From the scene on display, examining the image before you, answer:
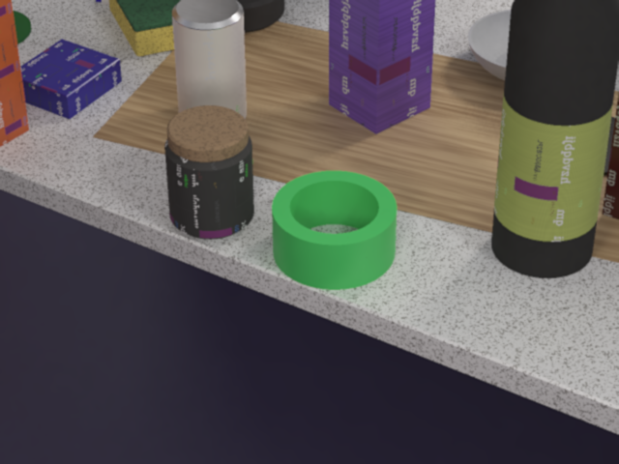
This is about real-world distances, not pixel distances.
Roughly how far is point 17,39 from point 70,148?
21.2 centimetres

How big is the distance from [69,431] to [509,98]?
3.935ft

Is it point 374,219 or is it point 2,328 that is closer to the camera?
point 374,219

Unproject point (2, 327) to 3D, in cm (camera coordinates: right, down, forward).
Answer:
(-48.1, 14.9, 244.4)

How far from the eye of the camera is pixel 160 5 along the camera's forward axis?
1626 mm

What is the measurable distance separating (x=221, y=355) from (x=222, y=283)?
0.17m

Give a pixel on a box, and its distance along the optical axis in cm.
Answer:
(69, 77), 153.1 cm

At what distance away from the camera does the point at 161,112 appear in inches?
60.22

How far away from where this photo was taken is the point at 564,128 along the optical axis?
4.035 feet

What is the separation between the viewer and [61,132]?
1.50m

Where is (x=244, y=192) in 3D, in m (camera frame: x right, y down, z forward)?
(-0.056, -0.034, 1.351)

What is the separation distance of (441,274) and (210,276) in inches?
48.87

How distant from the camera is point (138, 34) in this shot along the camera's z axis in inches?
62.81

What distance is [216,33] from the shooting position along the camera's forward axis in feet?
4.68

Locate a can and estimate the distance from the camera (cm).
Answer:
(210, 54), 144.0 cm

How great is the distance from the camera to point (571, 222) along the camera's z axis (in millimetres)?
1290

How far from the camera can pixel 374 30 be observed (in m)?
1.43

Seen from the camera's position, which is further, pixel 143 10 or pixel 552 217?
pixel 143 10

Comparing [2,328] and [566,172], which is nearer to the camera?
[566,172]
